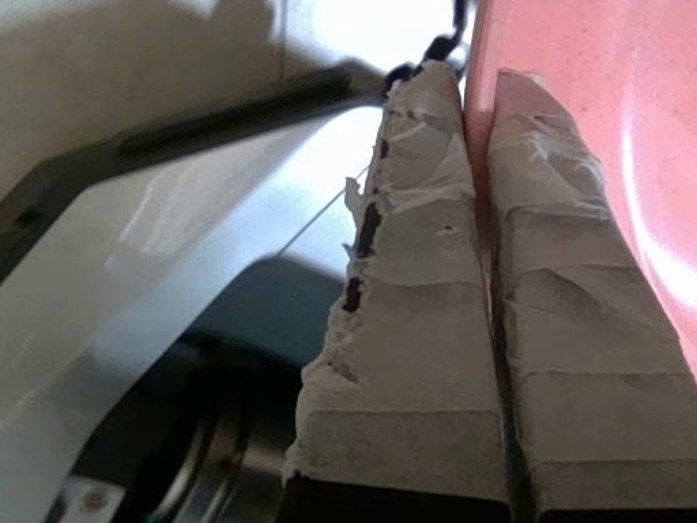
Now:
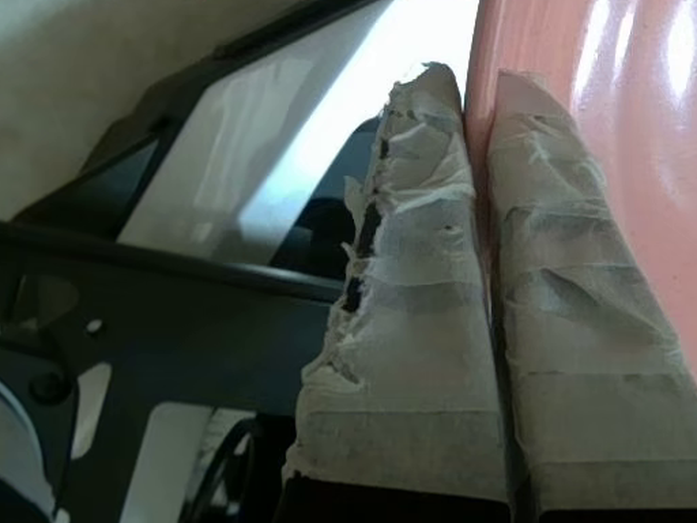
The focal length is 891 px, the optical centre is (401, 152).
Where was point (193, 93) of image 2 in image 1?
[68, 193]
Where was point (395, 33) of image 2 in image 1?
[316, 163]
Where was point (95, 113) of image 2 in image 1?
[30, 144]
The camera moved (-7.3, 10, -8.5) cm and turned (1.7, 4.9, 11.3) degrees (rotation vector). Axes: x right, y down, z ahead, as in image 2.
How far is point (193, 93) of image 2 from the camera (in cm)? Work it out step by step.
Match in image 1: (68, 193)
Lens distortion: small
Without the rotation = (68, 193) rotated by (-1.7, -4.9, -11.3) degrees = (-5, 296)
Parallax in y = 296 − 93 = 203 px
Pixels from centre = 296 − 152 = 144 px
Depth = (focal length × move down − pixels from centre × move ahead) ÷ parallax = (891 × 10 − 144 × (-8.5)) ÷ 203 = (8910 − (-1224)) ÷ 203 = 10134 ÷ 203 = 49.9 cm
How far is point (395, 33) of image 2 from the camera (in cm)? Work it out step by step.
Match in image 1: (316, 163)
Lens distortion: small
Without the rotation = (316, 163) rotated by (-1.7, -4.9, -11.3) degrees = (245, 214)
Parallax in y = 214 − 33 = 181 px
Pixels from centre = 214 − 152 = 62 px
Depth = (focal length × move down − pixels from centre × move ahead) ÷ parallax = (891 × 10 − 62 × (-8.5)) ÷ 181 = (8910 − (-527)) ÷ 181 = 9437 ÷ 181 = 52.1 cm
